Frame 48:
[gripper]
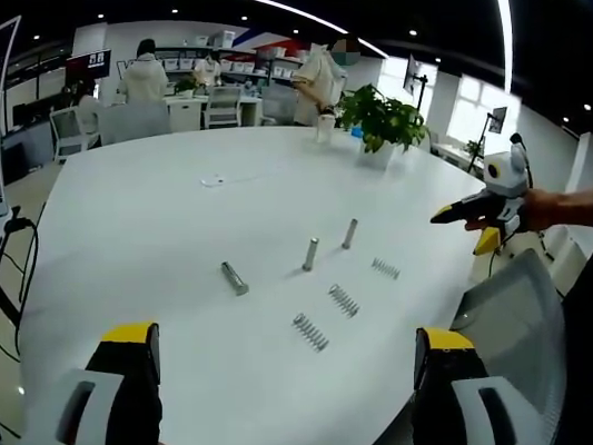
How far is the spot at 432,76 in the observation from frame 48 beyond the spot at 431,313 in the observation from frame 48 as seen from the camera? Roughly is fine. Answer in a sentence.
I'd say 4024 millimetres.
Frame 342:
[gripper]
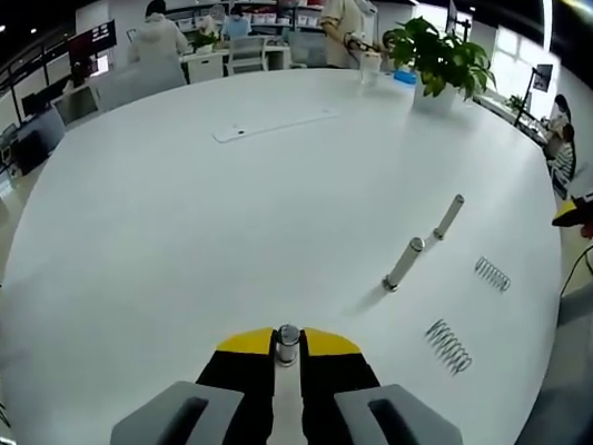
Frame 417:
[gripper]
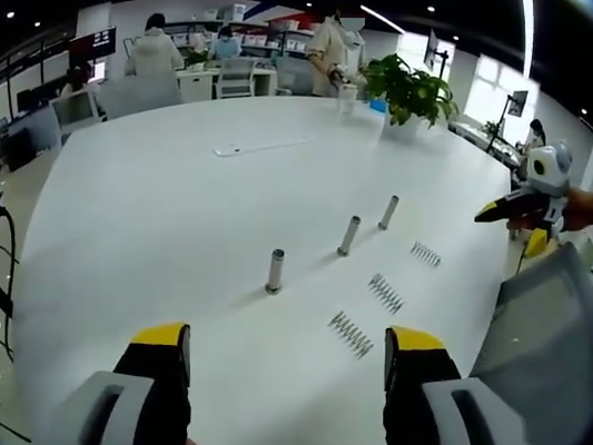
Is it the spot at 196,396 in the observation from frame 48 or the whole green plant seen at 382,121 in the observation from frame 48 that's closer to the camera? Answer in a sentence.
It's the spot at 196,396 in the observation from frame 48.
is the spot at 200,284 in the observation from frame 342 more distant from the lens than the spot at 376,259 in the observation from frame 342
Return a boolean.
False
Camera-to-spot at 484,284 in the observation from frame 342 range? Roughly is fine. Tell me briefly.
Depth: 196 millimetres.
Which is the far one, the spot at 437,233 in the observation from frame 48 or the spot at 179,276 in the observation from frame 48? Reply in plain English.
The spot at 437,233 in the observation from frame 48, I'd say.
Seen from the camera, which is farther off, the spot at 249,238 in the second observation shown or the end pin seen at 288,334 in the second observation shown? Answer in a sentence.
I think the spot at 249,238 in the second observation shown.
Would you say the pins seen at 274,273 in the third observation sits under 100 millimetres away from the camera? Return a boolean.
False
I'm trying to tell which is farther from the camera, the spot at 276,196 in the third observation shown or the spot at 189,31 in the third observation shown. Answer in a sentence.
The spot at 189,31 in the third observation shown is further.
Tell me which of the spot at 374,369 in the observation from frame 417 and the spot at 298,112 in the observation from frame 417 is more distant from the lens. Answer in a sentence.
The spot at 298,112 in the observation from frame 417 is further.
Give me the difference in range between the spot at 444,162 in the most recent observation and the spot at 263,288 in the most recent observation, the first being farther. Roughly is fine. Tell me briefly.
About 501 millimetres further away.
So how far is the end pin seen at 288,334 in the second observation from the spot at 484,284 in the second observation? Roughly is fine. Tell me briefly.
Just about 233 millimetres.
